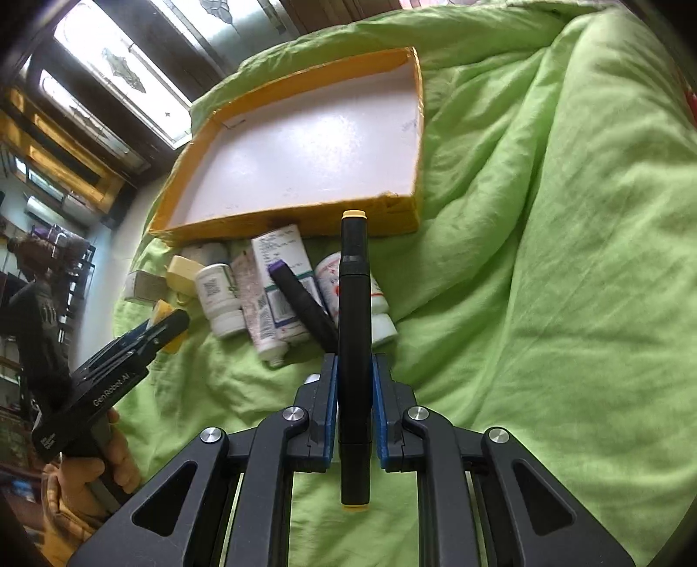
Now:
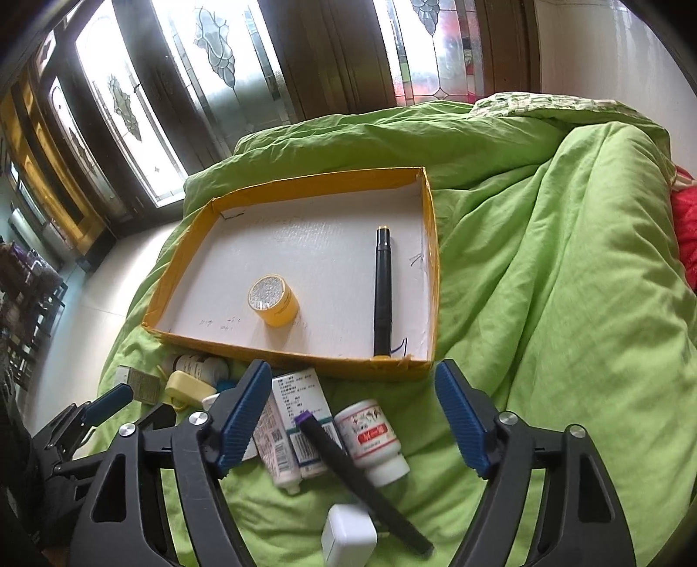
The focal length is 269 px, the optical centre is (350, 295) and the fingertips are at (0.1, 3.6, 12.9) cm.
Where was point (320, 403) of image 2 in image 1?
[300, 258]
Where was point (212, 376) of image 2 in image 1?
[209, 259]
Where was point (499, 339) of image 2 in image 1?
[496, 188]
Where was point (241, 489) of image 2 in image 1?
[228, 367]
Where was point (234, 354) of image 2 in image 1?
[228, 230]
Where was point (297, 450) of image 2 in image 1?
[274, 310]
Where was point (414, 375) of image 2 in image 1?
[400, 224]
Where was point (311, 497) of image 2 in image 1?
[291, 369]
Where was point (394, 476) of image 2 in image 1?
[375, 335]
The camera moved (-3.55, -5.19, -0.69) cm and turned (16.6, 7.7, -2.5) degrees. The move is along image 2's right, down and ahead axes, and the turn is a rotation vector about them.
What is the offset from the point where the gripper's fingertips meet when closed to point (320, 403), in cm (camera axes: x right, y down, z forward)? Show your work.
In image 1: (300, 258)
Lens distortion: too large to triangulate
Estimated depth ≈ 17.7 cm
Right of the camera ≈ -2.1 cm
Down from the camera ≈ 7.6 cm
Offset = (right, down, depth) - fingertips = (-2.1, 7.6, 17.7) - (0.1, 3.6, 12.9) = (-2.2, 4.0, 4.8) cm
Is that point where the fingertips would close? no
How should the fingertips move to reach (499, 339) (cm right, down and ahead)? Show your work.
In image 1: (496, 188)
Lens distortion: too large to triangulate
Estimated depth ≈ 17.7 cm
Right of the camera ≈ 11.1 cm
Down from the camera ≈ 3.3 cm
Offset = (right, down, depth) - fingertips = (11.1, 3.3, 17.7) - (0.1, 3.6, 12.9) = (11.0, -0.3, 4.8) cm
Is that point where the fingertips would close? no
